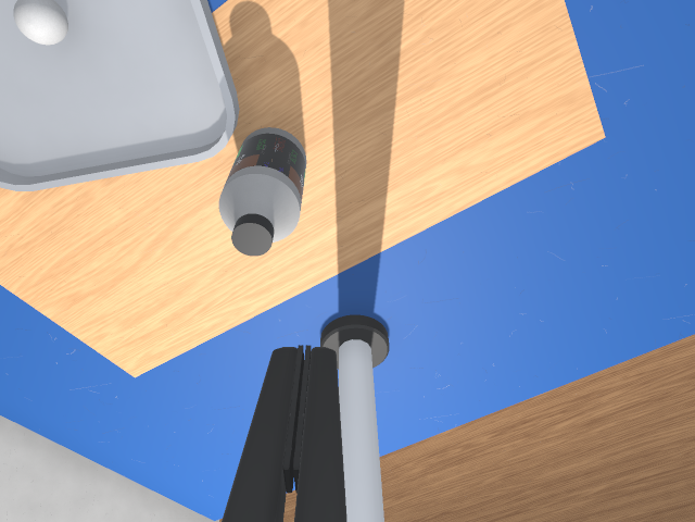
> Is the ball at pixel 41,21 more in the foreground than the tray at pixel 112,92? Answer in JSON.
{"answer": true}
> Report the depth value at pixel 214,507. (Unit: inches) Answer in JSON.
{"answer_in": 34.6}
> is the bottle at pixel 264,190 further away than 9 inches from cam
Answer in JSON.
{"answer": true}
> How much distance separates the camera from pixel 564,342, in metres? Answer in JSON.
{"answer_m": 0.614}
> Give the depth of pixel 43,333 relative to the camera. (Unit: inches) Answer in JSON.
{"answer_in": 23.1}
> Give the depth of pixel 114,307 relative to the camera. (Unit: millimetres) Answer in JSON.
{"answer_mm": 562}
